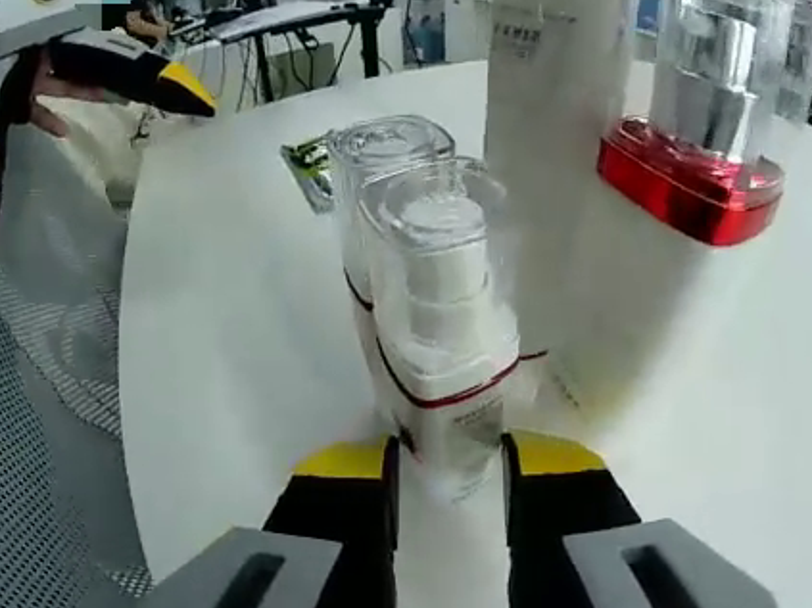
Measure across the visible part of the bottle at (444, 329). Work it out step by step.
True size: about 2.9 cm
Endpoints: (377, 338), (515, 321)
Size in pixels = sqrt((515 - 377)^2 + (338 - 321)^2) = 139 px
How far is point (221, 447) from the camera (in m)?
0.15
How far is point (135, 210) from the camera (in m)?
0.32
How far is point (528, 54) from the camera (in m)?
0.10
